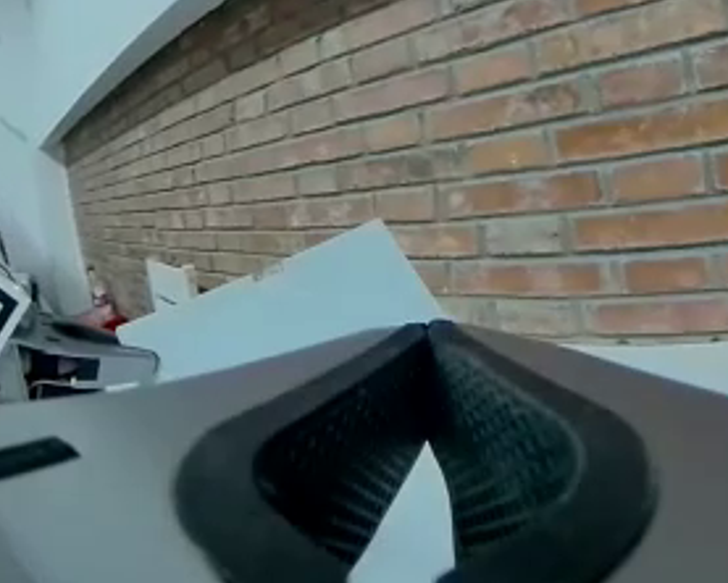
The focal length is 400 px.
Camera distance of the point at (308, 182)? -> ~72.6 cm.
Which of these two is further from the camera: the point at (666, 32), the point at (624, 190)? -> The point at (624, 190).
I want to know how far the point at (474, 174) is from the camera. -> ~51.1 cm.
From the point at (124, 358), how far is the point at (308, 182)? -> ~48.7 cm.
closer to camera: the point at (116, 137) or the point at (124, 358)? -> The point at (124, 358).
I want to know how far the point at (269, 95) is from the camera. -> ~72.0 cm.
